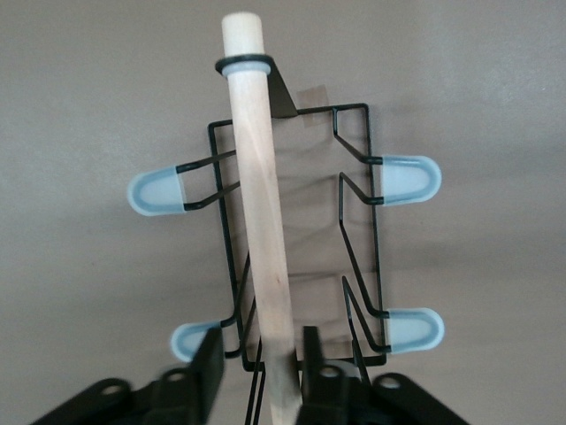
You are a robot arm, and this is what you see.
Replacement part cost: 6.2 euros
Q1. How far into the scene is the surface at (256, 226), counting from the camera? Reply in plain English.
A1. 12.2 cm from the camera.

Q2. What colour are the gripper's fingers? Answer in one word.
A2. black

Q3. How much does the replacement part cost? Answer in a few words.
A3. 6.2 euros

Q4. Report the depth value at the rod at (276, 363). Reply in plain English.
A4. Close to 13.3 cm.

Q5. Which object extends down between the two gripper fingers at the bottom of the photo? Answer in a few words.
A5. a wooden rod

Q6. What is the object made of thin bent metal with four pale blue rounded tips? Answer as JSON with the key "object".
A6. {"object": "wire rack"}

